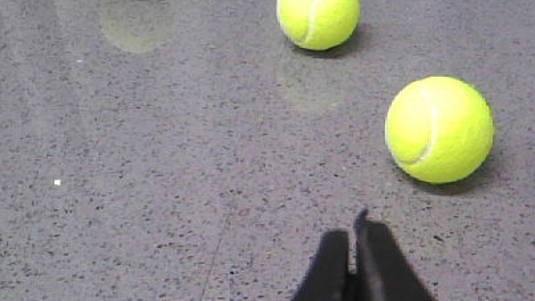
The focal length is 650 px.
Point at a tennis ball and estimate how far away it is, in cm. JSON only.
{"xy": [438, 125], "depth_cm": 37.8}
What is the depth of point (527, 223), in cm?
38.8
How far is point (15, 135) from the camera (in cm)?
43.4
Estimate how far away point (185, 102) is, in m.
0.475
